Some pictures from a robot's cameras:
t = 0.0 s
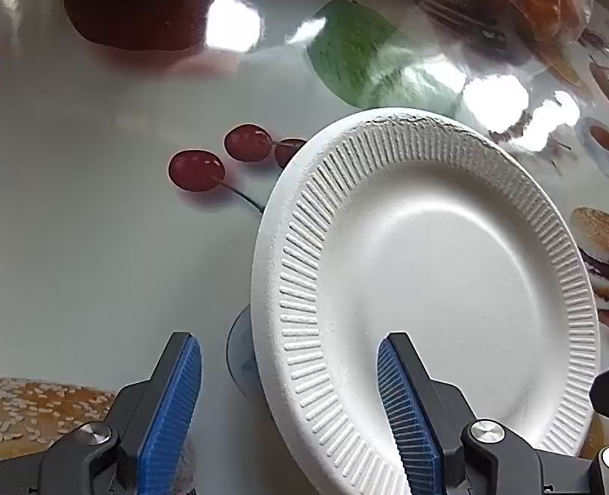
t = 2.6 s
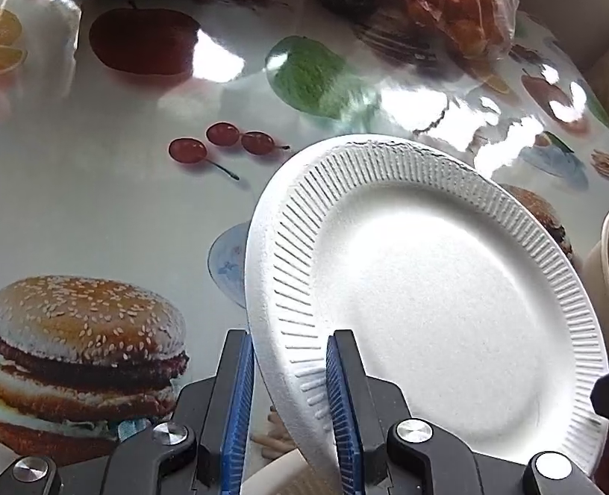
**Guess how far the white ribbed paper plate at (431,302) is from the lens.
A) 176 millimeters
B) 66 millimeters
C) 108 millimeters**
A) 176 millimeters

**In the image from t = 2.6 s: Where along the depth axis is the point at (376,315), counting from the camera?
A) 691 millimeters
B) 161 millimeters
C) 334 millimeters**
B) 161 millimeters

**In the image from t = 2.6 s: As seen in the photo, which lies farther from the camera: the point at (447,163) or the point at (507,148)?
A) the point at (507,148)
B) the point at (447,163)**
A) the point at (507,148)

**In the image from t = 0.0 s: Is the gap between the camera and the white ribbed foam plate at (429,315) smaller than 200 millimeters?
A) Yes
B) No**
A) Yes

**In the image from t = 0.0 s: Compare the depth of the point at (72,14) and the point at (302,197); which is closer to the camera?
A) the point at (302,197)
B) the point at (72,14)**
A) the point at (302,197)

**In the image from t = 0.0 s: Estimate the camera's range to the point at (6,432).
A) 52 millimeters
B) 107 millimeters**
B) 107 millimeters

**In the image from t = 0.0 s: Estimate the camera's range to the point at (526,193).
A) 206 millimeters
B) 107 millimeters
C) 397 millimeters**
A) 206 millimeters

